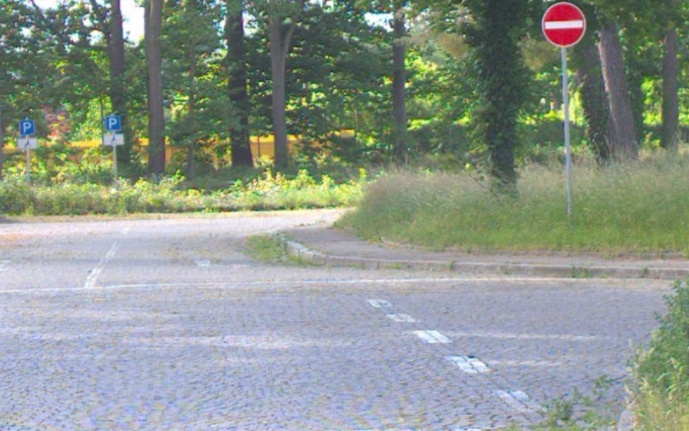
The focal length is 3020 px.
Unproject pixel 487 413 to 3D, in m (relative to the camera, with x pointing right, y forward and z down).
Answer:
(0.81, 17.17, 1.12)

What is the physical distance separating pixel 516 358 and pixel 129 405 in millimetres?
4121

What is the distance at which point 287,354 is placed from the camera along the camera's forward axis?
22.1 metres

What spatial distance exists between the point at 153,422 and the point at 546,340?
278 inches

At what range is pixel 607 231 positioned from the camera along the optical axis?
1577 inches

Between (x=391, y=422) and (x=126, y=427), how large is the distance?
1462mm

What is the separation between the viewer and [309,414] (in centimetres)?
1715

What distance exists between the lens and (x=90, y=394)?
18642 mm

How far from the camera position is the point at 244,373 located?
2029cm

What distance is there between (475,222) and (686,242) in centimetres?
675

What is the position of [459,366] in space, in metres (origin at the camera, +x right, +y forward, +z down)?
(0.78, 20.63, 1.02)

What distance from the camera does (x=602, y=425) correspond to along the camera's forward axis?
16566mm

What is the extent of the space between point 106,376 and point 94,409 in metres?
2.54

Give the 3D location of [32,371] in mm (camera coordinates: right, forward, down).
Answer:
(-2162, 20831, 1075)

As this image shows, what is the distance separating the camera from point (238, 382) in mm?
19620

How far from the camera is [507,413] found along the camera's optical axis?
1706 centimetres

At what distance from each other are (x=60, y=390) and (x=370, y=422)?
10.5 feet

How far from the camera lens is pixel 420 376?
19.8 meters
